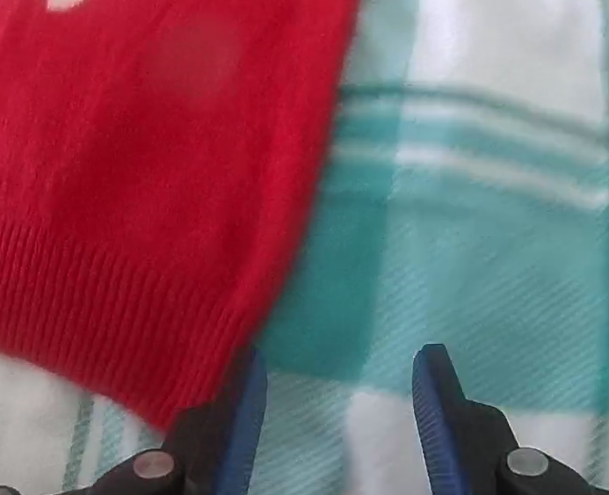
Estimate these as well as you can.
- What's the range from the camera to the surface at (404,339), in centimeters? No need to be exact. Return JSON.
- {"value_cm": 16}
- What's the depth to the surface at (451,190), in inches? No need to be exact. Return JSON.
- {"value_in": 6}
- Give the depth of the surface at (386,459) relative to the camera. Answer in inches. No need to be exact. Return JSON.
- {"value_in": 6}
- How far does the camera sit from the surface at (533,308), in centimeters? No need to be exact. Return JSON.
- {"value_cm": 15}
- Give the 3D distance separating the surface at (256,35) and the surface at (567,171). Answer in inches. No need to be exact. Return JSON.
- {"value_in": 5}
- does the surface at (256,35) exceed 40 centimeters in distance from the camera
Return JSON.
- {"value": false}
